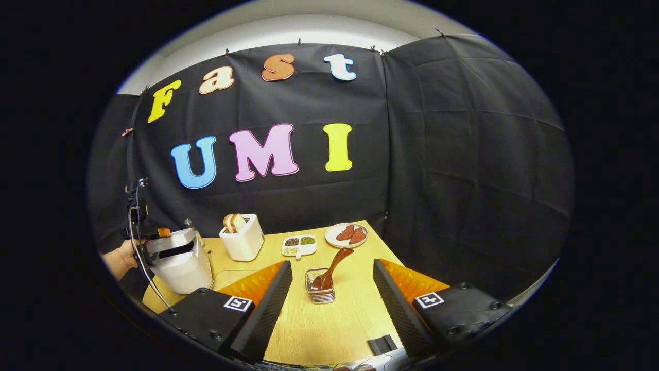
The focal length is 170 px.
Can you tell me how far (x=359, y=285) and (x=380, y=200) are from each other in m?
0.725

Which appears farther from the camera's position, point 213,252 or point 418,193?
point 418,193

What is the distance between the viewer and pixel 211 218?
2.687ft

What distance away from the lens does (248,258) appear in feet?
1.925

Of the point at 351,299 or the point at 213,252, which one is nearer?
the point at 351,299

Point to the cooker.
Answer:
(180, 263)

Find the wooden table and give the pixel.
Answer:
(329,324)

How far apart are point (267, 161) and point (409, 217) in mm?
906

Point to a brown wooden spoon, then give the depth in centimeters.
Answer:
(340,256), 39.3 centimeters

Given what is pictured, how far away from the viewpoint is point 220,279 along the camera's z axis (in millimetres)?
459

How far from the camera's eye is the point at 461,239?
588mm

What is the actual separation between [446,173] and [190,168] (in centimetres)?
140.3

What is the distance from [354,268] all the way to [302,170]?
2.044 ft

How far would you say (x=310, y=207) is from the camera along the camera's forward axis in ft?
3.138

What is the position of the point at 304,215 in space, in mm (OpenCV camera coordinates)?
(-155, 172, 956)

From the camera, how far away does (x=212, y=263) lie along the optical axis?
0.553 m

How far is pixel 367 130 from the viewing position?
0.936m

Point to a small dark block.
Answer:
(383,343)

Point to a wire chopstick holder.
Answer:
[320, 293]

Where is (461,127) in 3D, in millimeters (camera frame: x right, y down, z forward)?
(606, -328, 533)

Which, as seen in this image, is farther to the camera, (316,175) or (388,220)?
(388,220)

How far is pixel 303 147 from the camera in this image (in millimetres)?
871
